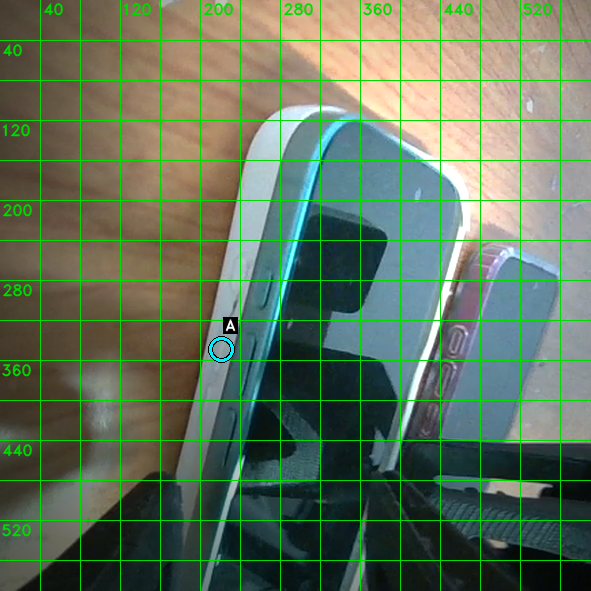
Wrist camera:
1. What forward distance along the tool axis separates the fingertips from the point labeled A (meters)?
0.020 metres.
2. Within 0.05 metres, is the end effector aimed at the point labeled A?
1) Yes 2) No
1)
